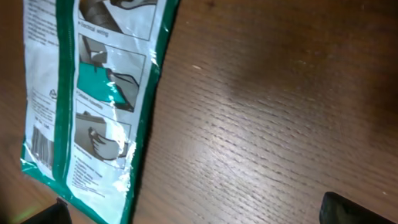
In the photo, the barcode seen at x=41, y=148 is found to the left of the gripper.
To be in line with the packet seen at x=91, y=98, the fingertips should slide 69 mm left.
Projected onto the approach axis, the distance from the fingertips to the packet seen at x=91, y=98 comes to 96 mm.
